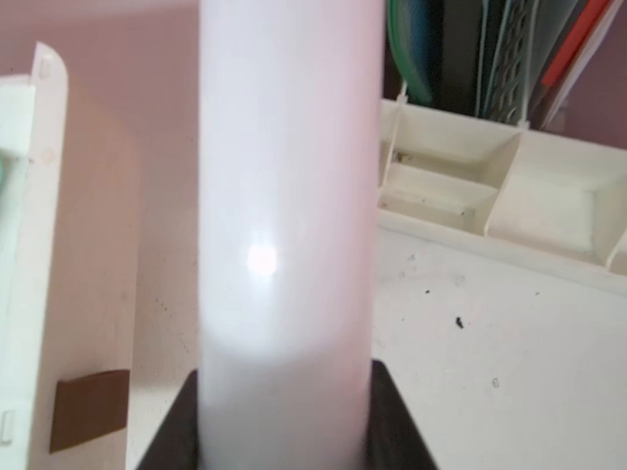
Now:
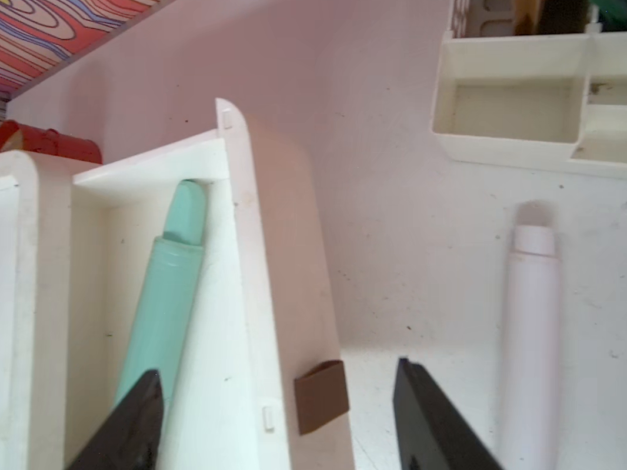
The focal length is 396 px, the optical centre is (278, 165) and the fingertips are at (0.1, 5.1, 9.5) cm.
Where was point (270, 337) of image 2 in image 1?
[36, 323]
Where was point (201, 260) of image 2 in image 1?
out of view
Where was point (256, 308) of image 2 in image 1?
[28, 287]
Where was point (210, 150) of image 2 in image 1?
[19, 105]
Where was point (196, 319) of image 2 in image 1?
out of view
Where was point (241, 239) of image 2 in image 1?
[28, 204]
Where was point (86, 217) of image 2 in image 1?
out of view
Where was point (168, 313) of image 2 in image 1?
out of view
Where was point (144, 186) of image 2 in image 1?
out of view
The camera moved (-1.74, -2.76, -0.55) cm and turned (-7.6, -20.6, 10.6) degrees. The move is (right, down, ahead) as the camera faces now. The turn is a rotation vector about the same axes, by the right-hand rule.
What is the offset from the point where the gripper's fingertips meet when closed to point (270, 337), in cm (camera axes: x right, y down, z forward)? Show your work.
Match in image 1: (36, 323)
Lens distortion: small
With the camera's turn undone = (36, 323) rotated by (7.6, 20.6, -10.6) degrees = (230, 273)
Shift in y = 273 − 337 = -64 px
Pixels from centre = 273 − 165 = 108 px
Depth = (focal length × move down − pixels from centre × move ahead) ÷ shift = (396 × (-2.76) − 108 × (-0.55)) ÷ (-64) = (-1092.96 − (-59.4)) ÷ (-64) = -1033.56 ÷ (-64) = 16.1 cm
Right of the camera ≈ -0.3 cm
Down from the camera ≈ 6.5 cm
Offset = (right, down, depth) − fingertips = (-0.3, 6.5, 16.1) − (0.1, 5.1, 9.5) = (-0.4, 1.4, 6.6) cm
Between the fingers? no
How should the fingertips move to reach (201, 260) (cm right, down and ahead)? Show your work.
Match in image 1: out of view, so can't triangulate
Estimated depth ≈ 24.5 cm
Right of the camera ≈ -4.8 cm
Down from the camera ≈ 5.5 cm
Offset = (right, down, depth) − fingertips = (-4.8, 5.5, 24.5) − (0.1, 5.1, 9.5) = (-4.9, 0.4, 15.0) cm
Between the fingers? no
